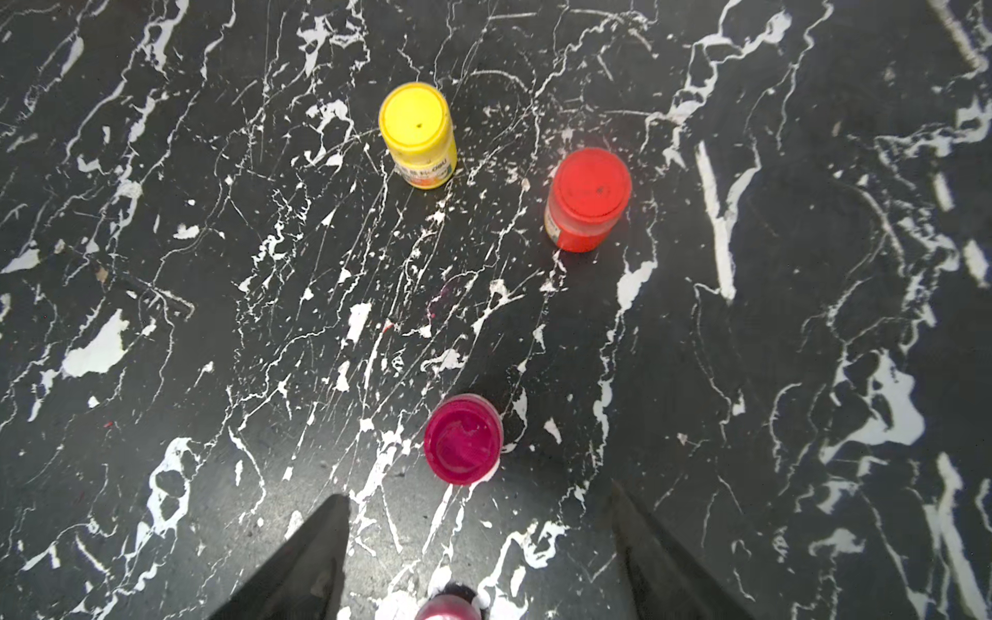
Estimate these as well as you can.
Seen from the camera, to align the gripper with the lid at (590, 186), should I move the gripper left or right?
Right.
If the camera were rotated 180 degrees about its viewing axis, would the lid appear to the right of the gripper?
No.
